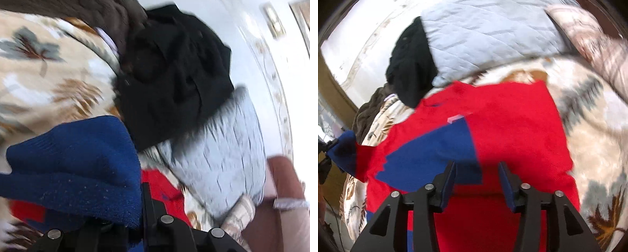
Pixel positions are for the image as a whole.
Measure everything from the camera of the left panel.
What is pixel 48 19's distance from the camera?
280 mm

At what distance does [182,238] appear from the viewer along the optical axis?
0.057m

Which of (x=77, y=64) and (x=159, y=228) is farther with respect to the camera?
(x=77, y=64)

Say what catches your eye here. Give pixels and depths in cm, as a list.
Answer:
- blanket (10, 82): 18.3 cm
- blue cuff (79, 167): 8.7 cm

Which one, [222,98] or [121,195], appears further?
[222,98]

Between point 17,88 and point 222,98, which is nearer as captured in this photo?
point 17,88

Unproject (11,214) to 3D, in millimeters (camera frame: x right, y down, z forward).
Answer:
(-165, 99, 114)

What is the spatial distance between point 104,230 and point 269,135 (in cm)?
106.8

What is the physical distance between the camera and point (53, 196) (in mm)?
66

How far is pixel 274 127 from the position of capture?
79.9cm

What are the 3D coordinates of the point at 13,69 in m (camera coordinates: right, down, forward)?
(-0.236, -0.108, 0.191)

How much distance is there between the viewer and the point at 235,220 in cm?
55.6

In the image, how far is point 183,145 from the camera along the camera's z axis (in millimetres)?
467

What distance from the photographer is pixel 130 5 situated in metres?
0.461

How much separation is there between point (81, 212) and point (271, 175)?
1.122 meters

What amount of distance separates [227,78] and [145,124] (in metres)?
0.371

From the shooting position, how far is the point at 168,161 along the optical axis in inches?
18.28

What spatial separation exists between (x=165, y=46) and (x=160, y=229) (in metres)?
0.447
